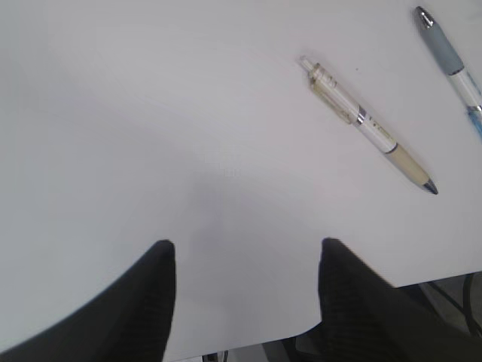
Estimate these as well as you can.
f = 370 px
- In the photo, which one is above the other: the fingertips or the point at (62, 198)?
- In the photo, the point at (62, 198) is above the fingertips.
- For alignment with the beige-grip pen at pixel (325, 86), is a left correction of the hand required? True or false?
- False.
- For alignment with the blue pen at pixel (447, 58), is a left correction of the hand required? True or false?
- False.
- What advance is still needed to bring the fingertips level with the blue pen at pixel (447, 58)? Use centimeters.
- About 18.6 centimeters, forward only.
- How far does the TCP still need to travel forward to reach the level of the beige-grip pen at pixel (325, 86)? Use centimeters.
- Estimated 16.5 centimeters.
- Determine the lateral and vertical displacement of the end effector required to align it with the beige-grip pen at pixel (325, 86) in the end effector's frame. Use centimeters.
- Go 5.6 centimeters to the right and 3.2 centimeters up.
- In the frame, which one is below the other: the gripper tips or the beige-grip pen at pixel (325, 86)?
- The gripper tips appear below the beige-grip pen at pixel (325, 86) in the frame.
